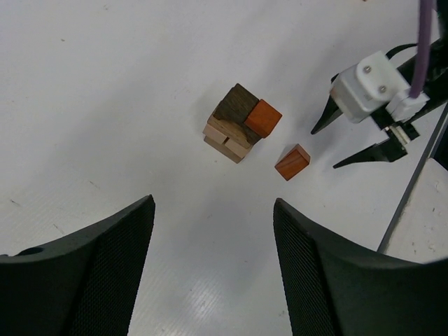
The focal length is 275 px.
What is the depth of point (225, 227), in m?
0.371
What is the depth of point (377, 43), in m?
0.527
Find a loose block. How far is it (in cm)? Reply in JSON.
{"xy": [292, 162], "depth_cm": 39.9}
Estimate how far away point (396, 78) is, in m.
0.210
